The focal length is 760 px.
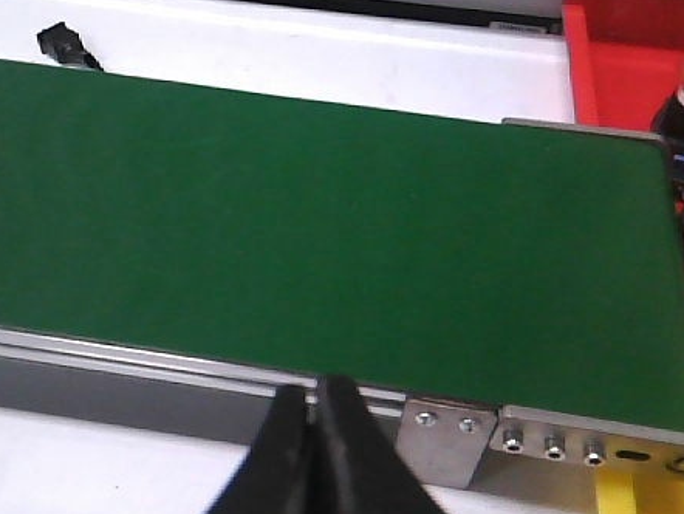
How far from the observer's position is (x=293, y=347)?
286 millimetres

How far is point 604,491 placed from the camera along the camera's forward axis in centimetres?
30.7

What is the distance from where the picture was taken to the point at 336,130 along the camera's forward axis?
35.8 cm

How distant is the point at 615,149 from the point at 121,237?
227 mm

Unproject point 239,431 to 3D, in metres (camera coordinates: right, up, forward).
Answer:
(-0.044, -0.073, 0.323)

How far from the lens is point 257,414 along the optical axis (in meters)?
0.31

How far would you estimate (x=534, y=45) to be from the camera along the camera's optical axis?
517 millimetres

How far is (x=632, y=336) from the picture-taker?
29.8 cm

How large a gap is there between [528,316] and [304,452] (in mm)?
224

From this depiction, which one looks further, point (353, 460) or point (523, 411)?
point (523, 411)

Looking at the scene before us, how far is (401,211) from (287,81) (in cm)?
18.9

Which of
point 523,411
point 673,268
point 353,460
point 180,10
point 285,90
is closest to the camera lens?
point 353,460

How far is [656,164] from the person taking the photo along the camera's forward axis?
356 millimetres

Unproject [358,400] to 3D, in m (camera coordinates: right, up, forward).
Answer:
(0.002, -0.019, 0.104)

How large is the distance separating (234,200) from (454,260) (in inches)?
3.83

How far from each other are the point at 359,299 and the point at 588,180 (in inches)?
4.90

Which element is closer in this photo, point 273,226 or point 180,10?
point 273,226

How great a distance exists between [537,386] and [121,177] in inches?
7.64

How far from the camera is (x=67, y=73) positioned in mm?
372

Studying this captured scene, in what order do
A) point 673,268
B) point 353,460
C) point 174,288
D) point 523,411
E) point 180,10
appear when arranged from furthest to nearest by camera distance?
point 180,10 → point 673,268 → point 174,288 → point 523,411 → point 353,460

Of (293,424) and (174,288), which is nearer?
(293,424)

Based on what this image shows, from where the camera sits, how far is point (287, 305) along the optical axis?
0.30m

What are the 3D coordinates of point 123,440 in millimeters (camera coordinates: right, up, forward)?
(-96, -80, 332)
